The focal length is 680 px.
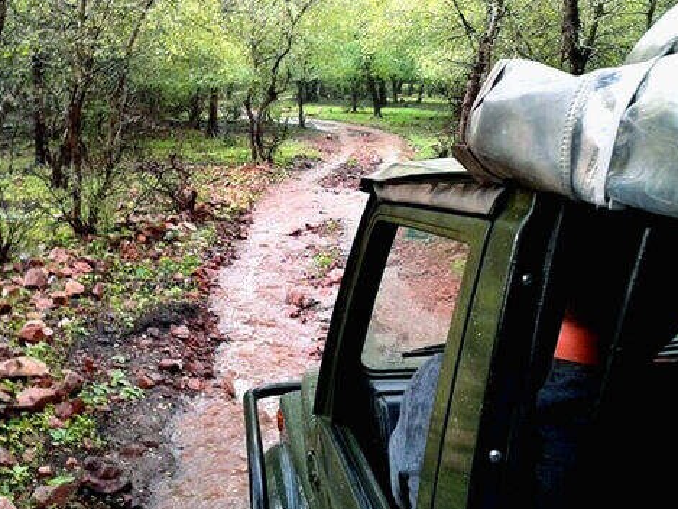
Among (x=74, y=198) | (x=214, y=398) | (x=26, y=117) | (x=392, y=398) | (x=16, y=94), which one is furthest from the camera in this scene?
(x=26, y=117)

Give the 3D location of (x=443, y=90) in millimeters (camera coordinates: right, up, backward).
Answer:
(4512, 7214, -30715)

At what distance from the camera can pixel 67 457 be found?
14.2ft

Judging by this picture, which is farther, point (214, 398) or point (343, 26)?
point (343, 26)

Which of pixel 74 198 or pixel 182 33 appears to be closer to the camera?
pixel 74 198

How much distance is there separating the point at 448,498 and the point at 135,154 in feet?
36.2

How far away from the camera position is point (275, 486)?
2468 mm

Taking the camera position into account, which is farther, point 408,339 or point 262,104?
point 262,104

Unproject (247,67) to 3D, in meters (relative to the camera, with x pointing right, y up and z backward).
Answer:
(-2.72, 5.57, -20.19)

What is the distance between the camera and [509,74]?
1.13 metres

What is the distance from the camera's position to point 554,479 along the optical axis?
132 cm

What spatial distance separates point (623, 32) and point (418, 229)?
980cm

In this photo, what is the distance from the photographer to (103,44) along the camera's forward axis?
33.2 ft

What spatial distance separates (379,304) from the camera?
6.75ft

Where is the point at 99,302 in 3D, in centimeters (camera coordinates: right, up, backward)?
(-256, -52, -708)

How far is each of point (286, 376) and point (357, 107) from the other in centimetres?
4925

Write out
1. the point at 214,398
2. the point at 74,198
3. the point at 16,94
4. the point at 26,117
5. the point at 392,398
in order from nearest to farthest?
the point at 392,398 < the point at 214,398 < the point at 74,198 < the point at 16,94 < the point at 26,117

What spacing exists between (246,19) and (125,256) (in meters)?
13.2

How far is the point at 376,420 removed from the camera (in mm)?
2132

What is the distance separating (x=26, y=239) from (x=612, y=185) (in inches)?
371

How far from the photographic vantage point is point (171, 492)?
14.6 feet

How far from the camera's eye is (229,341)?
7.23m

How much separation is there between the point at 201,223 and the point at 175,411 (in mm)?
6714
